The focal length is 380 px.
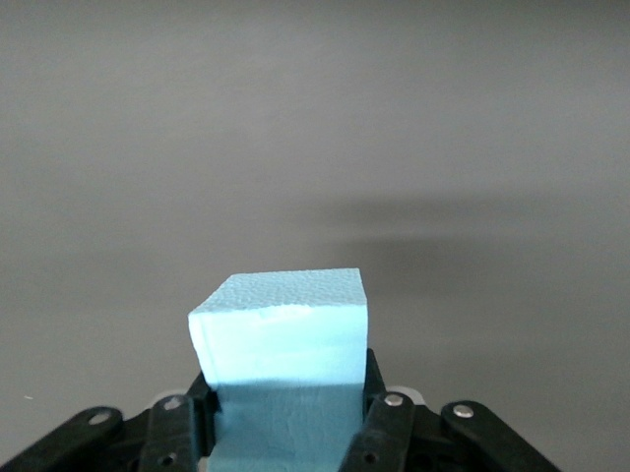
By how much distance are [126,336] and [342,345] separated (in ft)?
1.523

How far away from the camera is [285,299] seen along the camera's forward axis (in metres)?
0.136

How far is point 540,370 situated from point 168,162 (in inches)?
21.16

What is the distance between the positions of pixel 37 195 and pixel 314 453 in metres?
0.476

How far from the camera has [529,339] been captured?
0.488m

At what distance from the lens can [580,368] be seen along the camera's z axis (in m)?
0.498

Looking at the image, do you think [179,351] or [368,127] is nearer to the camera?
[368,127]

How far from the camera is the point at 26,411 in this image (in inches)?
21.17

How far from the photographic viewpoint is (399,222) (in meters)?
0.449

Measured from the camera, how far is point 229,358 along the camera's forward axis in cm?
12.8

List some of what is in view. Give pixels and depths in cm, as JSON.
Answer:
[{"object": "blue block", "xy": [285, 365], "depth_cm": 12.9}]

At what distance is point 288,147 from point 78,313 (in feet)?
1.147

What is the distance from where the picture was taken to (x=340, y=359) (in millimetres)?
129

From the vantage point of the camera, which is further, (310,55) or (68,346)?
(68,346)

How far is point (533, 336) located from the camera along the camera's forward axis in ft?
1.598

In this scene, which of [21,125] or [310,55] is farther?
[21,125]

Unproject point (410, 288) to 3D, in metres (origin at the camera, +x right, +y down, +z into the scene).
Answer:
(0.115, 0.060, 0.472)

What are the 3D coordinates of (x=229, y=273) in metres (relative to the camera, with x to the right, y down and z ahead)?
(-0.109, 0.042, 0.472)
